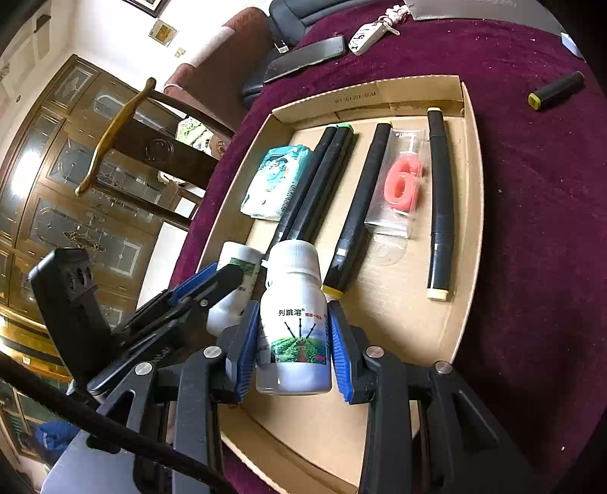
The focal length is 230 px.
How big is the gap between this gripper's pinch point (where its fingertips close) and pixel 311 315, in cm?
3.1

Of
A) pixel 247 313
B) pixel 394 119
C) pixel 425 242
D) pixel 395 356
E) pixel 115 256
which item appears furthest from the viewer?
pixel 115 256

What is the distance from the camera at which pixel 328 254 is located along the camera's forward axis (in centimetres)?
16.8

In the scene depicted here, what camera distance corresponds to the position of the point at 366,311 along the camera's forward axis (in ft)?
0.451

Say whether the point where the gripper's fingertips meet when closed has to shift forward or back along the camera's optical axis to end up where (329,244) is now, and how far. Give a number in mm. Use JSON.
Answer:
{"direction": "forward", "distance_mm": 41}

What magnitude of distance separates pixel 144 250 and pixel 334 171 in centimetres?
280.3

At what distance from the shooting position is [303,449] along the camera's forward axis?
121mm

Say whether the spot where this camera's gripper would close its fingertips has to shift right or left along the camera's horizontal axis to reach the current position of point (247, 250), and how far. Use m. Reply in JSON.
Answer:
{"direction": "left", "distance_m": 0.037}

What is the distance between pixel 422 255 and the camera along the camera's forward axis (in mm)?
126

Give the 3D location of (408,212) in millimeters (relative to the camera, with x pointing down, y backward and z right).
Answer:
(-24, -134, 74)

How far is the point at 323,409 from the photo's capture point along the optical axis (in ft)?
0.421

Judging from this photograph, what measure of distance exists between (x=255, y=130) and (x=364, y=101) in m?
0.182

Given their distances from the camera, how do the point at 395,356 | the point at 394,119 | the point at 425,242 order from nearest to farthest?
the point at 395,356 < the point at 425,242 < the point at 394,119

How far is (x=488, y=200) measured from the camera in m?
0.107

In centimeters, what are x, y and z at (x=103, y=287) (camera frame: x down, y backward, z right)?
(42.9, -201.6, -216.7)

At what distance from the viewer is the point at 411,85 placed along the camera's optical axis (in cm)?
13.1

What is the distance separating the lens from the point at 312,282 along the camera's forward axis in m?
0.117

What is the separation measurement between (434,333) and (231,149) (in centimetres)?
34.2

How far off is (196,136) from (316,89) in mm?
1788

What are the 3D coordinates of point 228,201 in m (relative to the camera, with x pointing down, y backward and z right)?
(-0.047, -0.222, -0.062)

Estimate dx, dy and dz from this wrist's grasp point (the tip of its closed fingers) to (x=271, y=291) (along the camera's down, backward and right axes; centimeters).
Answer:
(-1.6, 1.7, -1.1)

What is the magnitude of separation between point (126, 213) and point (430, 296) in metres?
2.825

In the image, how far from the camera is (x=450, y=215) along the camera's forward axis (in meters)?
0.112

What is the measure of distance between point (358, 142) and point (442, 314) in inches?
6.00

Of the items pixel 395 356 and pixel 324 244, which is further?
pixel 324 244

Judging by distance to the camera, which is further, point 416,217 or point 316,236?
point 316,236
